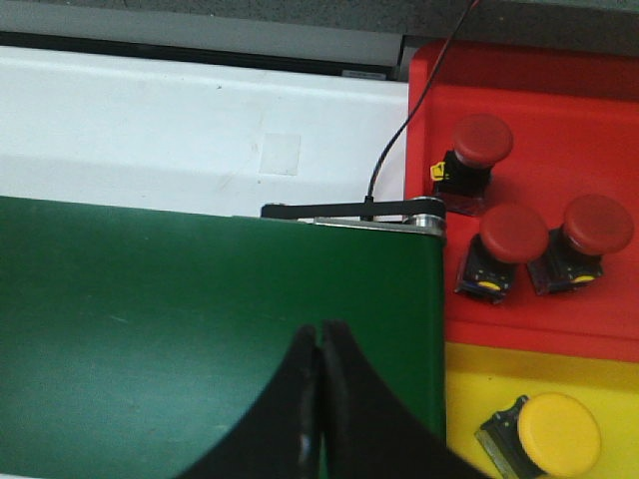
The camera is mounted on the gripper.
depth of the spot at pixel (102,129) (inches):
16.1
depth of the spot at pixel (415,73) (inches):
15.7
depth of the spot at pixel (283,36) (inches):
16.4
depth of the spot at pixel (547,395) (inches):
9.5
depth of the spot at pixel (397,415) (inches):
2.9
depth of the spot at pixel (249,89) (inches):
17.0
